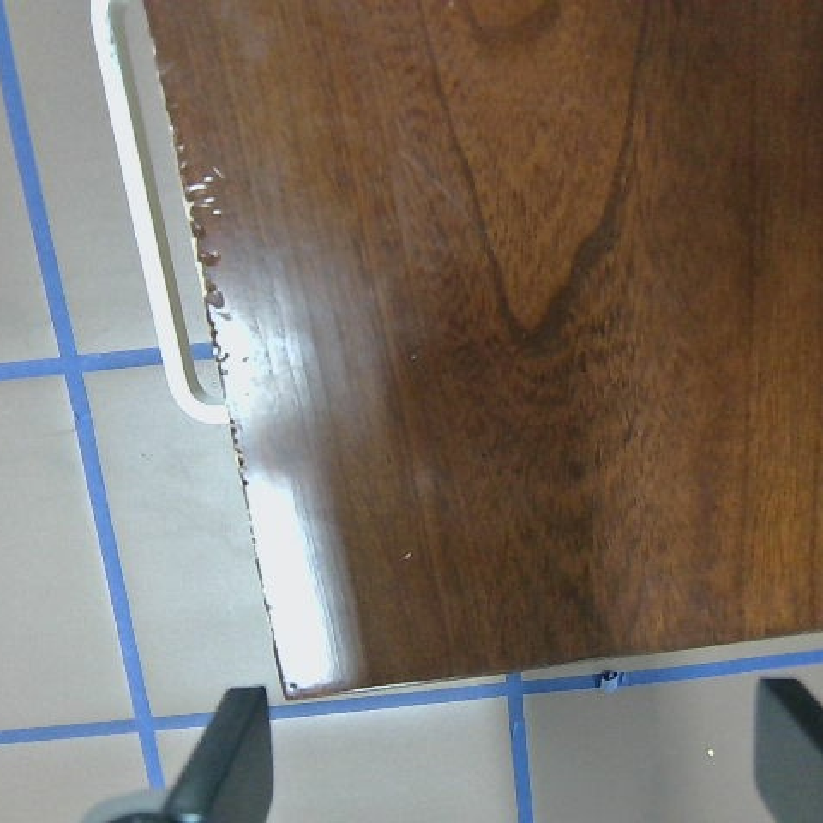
In the gripper's forward direction, the gap from the tips to the handle seen at 198,403 measures 6.0 inches.
To center on the handle seen at 198,403, the arm must translate left.
As shown by the wrist cam, the gripper reaches the handle seen at 198,403 in aim by moving up.
